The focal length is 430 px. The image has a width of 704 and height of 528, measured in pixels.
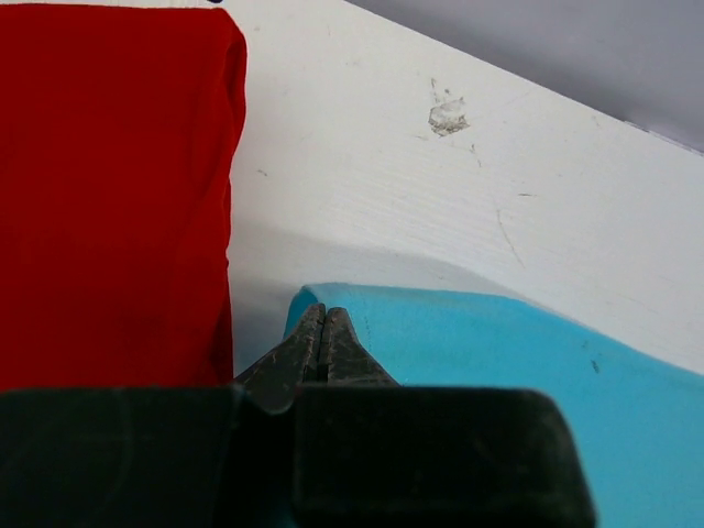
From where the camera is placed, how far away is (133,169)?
0.618 ft

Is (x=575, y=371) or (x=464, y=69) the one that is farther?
(x=464, y=69)

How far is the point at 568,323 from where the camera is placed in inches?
9.90

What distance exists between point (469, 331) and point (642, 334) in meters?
0.14

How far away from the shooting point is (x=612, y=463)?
220 mm

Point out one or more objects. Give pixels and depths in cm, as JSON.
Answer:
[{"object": "red t-shirt", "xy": [110, 187], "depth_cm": 18.5}]

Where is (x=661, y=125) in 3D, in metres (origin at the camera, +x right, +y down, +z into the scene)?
(0.229, -0.102, 0.308)

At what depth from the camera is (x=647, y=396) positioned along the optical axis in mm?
238

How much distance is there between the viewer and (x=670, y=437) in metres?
0.23

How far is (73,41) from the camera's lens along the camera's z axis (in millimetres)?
190

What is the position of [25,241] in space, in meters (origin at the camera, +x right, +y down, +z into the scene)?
(-0.130, -0.011, 0.175)

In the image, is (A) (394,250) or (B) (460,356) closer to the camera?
(B) (460,356)

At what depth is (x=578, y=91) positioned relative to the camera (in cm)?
29.6

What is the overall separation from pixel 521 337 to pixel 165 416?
22.8cm

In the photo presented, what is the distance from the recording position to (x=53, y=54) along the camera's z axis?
18.9cm

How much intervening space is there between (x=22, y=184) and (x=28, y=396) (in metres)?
0.19

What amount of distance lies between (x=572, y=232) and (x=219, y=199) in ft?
0.72

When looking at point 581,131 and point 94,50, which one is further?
point 581,131
